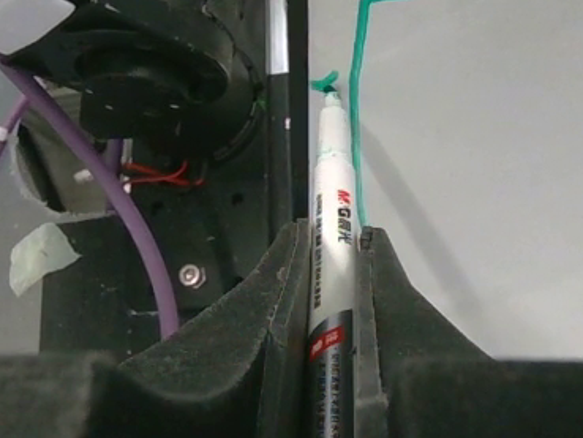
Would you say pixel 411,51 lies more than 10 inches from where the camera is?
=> no
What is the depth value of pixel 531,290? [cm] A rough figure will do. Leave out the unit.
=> 20
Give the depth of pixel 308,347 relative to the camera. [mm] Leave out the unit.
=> 116
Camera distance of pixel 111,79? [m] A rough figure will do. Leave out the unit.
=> 0.23
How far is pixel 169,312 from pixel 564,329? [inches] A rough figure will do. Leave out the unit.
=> 6
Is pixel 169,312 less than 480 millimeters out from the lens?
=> yes
